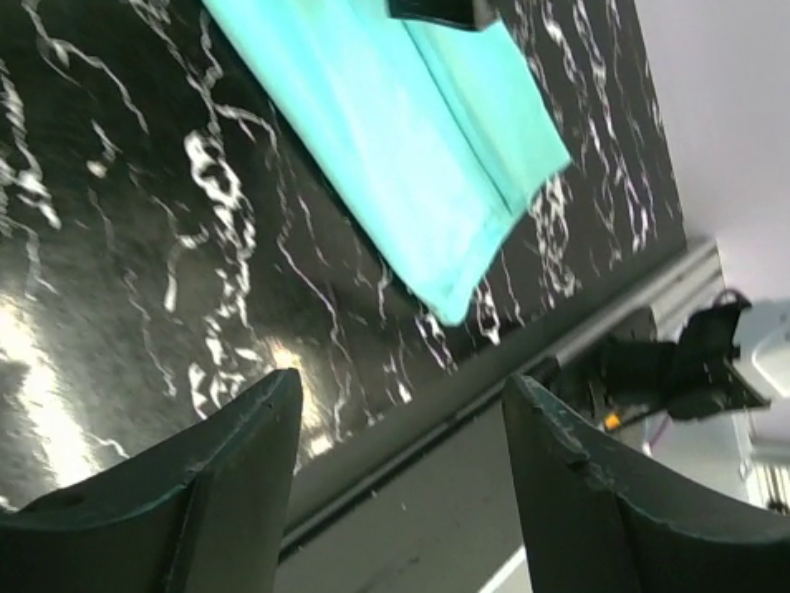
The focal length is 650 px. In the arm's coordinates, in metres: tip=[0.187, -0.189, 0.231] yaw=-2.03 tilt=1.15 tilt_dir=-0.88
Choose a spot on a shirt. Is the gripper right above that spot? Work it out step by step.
Shirt: pixel (358, 81)
Where the gripper would land: (90, 377)
Error right in the image ~ 0.143 m
Error up in the image ~ 0.192 m
Image right, in the arm's axes = (cos(yaw), sin(yaw)) = (cos(-2.03), sin(-2.03)) = (-0.443, -0.896)
Image up, in the arm's axes = (-sin(yaw), cos(yaw)) = (0.896, -0.443)
Move = error right * image right + error up * image up = 0.143 * (-0.443, -0.896) + 0.192 * (0.896, -0.443) = (0.109, -0.213) m
Target = tip + move = (0.187, -0.189) + (0.109, -0.213) = (0.296, -0.402) m
Distance to move = sqrt(0.109**2 + (-0.213)**2) = 0.239 m
Lined up (within 0.02 m)? 0.239 >= 0.02, so no
